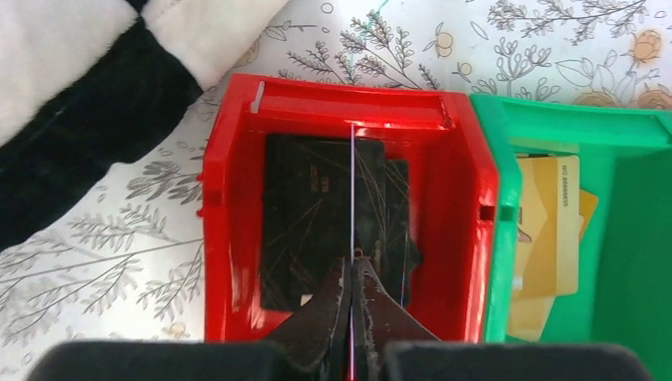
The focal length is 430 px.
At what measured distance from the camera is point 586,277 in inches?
10.62

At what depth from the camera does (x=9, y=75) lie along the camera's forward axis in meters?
0.155

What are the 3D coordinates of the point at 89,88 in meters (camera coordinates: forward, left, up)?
(0.179, 0.099, 0.041)

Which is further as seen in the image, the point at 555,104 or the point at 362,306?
the point at 555,104

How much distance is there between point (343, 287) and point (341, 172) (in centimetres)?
13.0

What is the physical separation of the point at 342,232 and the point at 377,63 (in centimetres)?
9.9

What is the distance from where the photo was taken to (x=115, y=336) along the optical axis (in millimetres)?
253

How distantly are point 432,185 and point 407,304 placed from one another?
7.0 centimetres

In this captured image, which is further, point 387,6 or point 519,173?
point 387,6

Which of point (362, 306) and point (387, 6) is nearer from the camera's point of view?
point (362, 306)

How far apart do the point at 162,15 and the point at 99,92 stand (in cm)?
4.4

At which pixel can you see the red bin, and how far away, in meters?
(227, 199), 0.179 meters

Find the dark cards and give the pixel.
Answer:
[312,205]

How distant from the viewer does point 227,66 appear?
22.5 centimetres

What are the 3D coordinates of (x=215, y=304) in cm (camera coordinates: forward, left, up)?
(18.1, 5.1, -4.8)

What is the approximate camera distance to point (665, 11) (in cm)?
26.1

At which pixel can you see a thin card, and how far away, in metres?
(352,189), 0.234 metres

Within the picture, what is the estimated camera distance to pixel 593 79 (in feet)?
0.859

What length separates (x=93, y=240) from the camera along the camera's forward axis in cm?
24.7

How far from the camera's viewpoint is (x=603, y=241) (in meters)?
0.268
